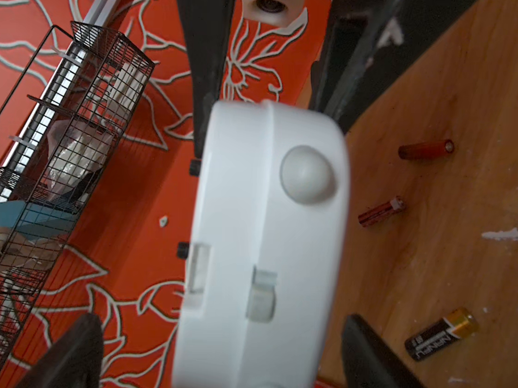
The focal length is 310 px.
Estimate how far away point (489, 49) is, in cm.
28.3
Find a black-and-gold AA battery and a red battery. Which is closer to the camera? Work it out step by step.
Black-and-gold AA battery: pixel (457, 324), depth ≈ 20.1 cm
Red battery: pixel (432, 149), depth ≈ 27.8 cm
Depths: 20.1 < 27.8
Closer: black-and-gold AA battery
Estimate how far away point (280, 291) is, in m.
0.072
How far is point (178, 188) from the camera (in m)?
0.601
